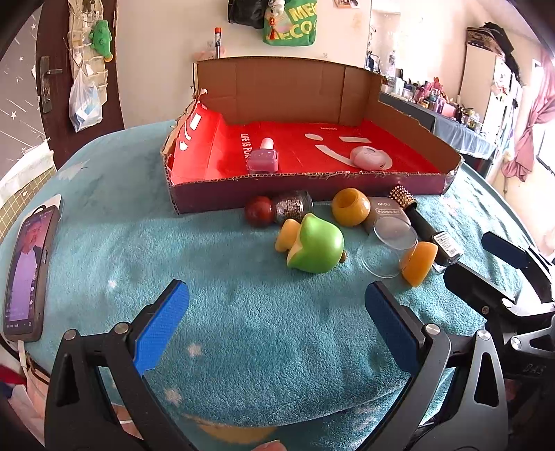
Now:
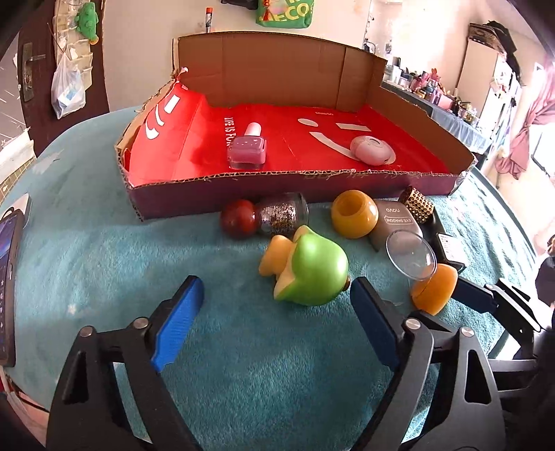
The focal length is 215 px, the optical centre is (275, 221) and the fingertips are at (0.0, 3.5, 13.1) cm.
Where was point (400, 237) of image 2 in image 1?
[389, 223]
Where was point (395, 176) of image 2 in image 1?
[384, 176]
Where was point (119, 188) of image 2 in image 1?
[155, 191]
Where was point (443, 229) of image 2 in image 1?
[433, 221]
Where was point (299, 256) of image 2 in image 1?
[305, 232]
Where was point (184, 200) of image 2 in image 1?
[214, 196]
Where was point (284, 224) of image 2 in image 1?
[294, 214]
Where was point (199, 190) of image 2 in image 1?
[227, 189]
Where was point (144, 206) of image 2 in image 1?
[182, 201]
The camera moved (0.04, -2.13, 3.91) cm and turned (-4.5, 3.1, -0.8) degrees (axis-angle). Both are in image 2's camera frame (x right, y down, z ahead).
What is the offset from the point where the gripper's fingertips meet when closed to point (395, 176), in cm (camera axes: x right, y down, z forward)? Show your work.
Match in image 1: (384, 176)
Lens distortion: significant, but it mostly cancels in the depth
Without the rotation = (384, 176) rotated by (4.5, -3.1, 0.8) degrees = (372, 161)
Shift in x = 372 − 395 = -23 px
Pixels from centre = 372 − 275 = 97 px
Depth = (focal length × move right − pixels from centre × move ahead) ÷ shift = (215 × 0.04 − 97 × 3.91) ÷ (-23) = (8.6 − 379.27) ÷ (-23) = -370.67 ÷ (-23) = 16.1 cm
Right of the camera ≈ 10.3 cm
Down from the camera ≈ -3.9 cm
Offset = (right, down, depth) − fingertips = (10.3, -3.9, 16.1) − (0.0, 3.5, 13.1) = (10.3, -7.4, 3.0) cm
If I closed now, would that point be between the fingertips? no
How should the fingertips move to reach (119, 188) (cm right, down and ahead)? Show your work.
Match in image 1: (155, 191)
Lens distortion: too large to triangulate
Depth by eye ≈ 16.6 cm
Right of the camera ≈ -15.1 cm
Down from the camera ≈ -3.2 cm
Offset = (right, down, depth) − fingertips = (-15.1, -3.2, 16.6) − (0.0, 3.5, 13.1) = (-15.1, -6.7, 3.5) cm
If I closed now, would that point be between the fingertips? no
